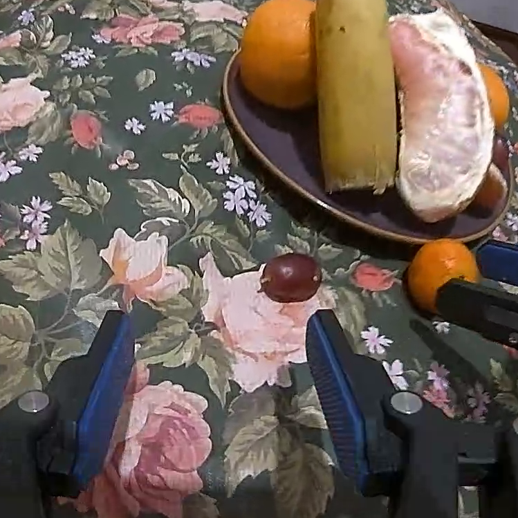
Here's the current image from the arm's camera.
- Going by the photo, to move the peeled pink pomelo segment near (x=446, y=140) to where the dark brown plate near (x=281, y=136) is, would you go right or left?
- Left
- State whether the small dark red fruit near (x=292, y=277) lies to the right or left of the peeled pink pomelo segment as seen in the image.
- Left
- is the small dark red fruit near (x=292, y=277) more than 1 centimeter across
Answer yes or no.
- Yes
